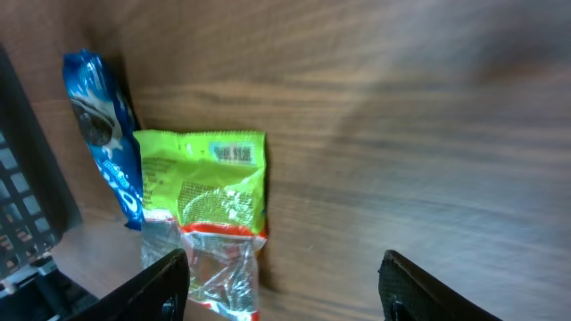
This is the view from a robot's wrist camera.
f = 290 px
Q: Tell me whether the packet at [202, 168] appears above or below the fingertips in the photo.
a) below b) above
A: b
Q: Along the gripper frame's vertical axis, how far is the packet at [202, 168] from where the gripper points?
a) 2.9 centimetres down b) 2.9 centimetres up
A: a
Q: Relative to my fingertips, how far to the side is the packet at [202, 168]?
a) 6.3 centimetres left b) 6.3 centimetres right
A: a
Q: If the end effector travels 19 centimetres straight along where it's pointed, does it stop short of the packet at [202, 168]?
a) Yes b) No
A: b
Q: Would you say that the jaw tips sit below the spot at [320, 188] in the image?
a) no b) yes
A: b
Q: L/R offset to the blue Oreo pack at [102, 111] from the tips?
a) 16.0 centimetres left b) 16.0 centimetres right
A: a
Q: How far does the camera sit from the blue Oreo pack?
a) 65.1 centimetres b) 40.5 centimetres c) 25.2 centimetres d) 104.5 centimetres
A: c
